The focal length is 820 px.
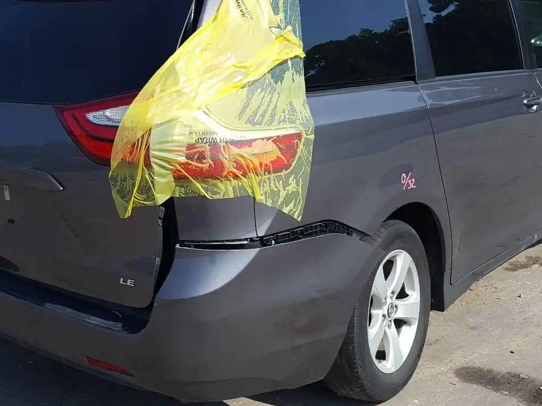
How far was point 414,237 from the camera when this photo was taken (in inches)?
140

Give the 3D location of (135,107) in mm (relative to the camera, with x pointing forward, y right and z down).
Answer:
(2626, -438, -310)

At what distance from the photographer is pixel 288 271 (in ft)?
9.38

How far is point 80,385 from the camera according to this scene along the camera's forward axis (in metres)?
3.78

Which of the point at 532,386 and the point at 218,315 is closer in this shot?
the point at 218,315

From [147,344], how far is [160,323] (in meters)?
0.09

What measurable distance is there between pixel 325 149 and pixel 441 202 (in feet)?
3.11

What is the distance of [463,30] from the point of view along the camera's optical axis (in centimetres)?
407

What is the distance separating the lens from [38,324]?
3028mm

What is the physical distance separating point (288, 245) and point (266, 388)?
55cm

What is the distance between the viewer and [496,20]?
439cm

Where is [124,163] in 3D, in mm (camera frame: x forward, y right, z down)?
(2653, -478, -129)

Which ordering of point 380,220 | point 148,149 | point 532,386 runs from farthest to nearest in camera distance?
point 532,386
point 380,220
point 148,149

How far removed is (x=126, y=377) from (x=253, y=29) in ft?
4.29

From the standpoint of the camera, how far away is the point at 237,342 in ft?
9.19

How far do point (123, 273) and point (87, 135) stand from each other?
50 centimetres

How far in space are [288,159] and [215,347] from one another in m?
0.69

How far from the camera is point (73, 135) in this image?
277cm

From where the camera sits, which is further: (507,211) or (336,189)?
(507,211)

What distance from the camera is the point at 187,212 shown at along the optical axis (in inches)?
106

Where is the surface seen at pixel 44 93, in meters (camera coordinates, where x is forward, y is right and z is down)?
(2.92, -0.82, -0.40)

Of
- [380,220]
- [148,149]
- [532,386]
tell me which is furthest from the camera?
[532,386]
